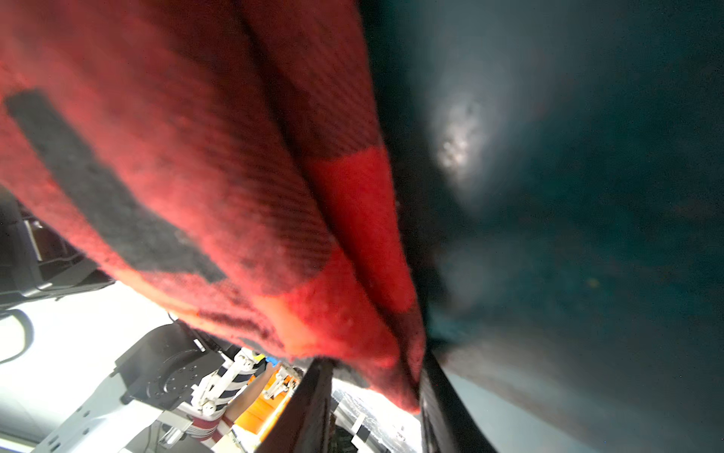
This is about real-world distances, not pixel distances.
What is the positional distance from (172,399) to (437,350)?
40.2 cm

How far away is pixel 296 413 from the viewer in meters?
0.070

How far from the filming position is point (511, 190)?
3.8cm

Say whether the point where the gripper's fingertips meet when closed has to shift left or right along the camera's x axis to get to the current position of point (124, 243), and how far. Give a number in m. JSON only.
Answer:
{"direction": "left", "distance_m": 0.056}

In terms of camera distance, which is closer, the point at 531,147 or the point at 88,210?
the point at 531,147

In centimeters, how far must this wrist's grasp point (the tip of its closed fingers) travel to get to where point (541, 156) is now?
8.8

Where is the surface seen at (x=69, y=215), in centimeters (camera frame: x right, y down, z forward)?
(-6.7, -0.1, 5.7)

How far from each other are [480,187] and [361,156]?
0.021m

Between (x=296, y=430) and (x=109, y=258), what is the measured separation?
63mm

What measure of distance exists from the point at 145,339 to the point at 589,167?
426mm

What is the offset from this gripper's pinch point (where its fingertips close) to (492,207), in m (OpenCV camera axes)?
(0.022, -0.052, -0.053)

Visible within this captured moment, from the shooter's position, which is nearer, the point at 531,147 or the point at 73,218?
the point at 531,147

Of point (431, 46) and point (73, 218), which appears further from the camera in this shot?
point (73, 218)

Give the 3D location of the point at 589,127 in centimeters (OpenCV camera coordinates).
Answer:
(2.5, -1.0, 2.9)

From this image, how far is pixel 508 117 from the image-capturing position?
0.032 metres

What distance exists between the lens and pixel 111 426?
0.915 feet

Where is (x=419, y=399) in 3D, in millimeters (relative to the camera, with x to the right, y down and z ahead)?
(19, 61, 93)

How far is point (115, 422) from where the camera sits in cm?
28.0

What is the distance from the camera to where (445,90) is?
3.5 centimetres

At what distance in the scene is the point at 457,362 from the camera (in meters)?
0.083

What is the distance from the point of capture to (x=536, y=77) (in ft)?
0.094

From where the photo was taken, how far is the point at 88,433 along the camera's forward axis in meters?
0.264

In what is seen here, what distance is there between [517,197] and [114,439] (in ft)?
1.531
